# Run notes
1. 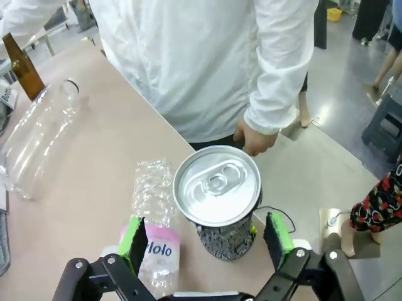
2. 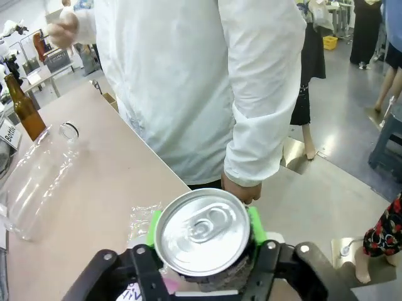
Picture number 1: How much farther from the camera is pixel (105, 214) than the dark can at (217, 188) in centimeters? Roughly 11.4 centimetres.
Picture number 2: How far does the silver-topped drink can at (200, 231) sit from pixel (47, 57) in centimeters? Roughly 223.6 centimetres.
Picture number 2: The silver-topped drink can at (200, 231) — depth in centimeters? Roughly 11.0 centimetres.
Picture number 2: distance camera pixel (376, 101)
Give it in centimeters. Roughly 180.9 centimetres.
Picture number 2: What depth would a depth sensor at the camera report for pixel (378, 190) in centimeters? Roughly 110.8 centimetres.
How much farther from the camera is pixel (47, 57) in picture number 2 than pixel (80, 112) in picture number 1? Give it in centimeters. 120.4 centimetres.
